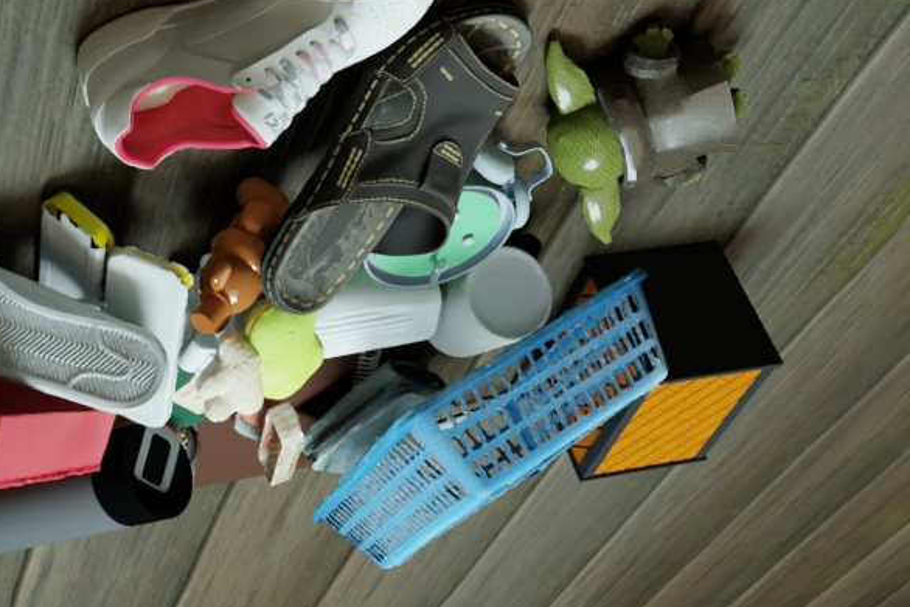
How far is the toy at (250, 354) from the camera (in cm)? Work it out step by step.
Edges: (294, 313), (217, 422)
Real size across the line of sight ≈ 10.0 cm
Apparent size = sqrt((294 - 217)^2 + (422 - 313)^2) = 133 px
Focal length ≈ 1420 px
Distance from the camera = focal length * real size / apparent size = 1420 * 10.0 / 133 = 106.8 cm
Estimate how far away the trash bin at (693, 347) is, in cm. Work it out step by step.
Edges: (668, 245), (668, 466)
Real size across the line of sight ≈ 20.9 cm
Apparent size = 466 - 245 = 221 px
Distance from the camera = focal length * real size / apparent size = 1420 * 20.9 / 221 = 134.3 cm
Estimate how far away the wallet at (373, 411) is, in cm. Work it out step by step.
Edges: (312, 467), (425, 368)
Real size across the line of sight ≈ 14.0 cm
Apparent size = sqrt((425 - 312)^2 + (467 - 368)^2) = 150 px
Distance from the camera = focal length * real size / apparent size = 1420 * 14.0 / 150 = 132.5 cm
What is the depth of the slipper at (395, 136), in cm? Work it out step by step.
Edges: (489, 0), (316, 310)
Real size across the line of sight ≈ 24.8 cm
Apparent size = sqrt((489 - 316)^2 + (310 - 0)^2) = 355 px
Distance from the camera = focal length * real size / apparent size = 1420 * 24.8 / 355 = 99.2 cm
